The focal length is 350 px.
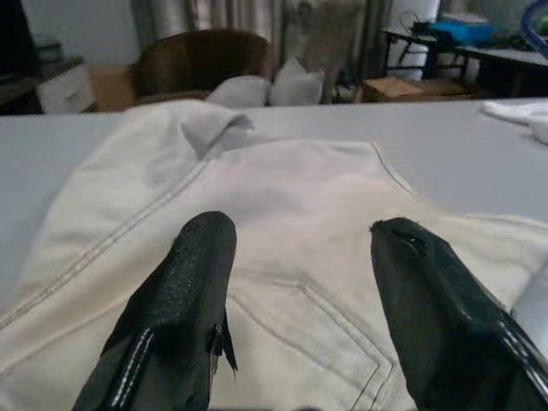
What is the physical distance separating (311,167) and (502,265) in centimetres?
19.0

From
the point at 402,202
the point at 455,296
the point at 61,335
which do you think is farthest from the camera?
the point at 402,202

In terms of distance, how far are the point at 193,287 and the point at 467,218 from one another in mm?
312

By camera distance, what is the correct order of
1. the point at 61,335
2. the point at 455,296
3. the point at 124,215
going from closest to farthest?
the point at 455,296
the point at 61,335
the point at 124,215

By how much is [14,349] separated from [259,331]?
12.5 centimetres

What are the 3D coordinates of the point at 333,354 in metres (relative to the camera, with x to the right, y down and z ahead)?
(0.030, 0.075, 0.174)

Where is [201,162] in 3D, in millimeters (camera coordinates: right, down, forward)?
(-67, -39, 317)

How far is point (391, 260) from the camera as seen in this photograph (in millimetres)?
85

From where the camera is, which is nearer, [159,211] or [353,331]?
[353,331]

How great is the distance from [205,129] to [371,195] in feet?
0.565

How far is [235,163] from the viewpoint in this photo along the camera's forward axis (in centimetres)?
32.6

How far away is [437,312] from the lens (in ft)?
0.208

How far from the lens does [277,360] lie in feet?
0.559

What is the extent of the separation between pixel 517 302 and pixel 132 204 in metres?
0.278

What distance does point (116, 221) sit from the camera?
236 millimetres

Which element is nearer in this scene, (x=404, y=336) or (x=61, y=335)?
(x=404, y=336)

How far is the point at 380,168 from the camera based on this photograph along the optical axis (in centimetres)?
39.9

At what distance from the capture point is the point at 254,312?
194 millimetres

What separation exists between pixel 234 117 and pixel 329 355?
25.7 centimetres

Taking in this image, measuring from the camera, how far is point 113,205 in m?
0.245

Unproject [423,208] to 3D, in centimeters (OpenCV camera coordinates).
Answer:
(14.0, 0.3, 32.5)

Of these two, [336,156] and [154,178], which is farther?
[336,156]

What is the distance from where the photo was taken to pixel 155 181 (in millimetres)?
277
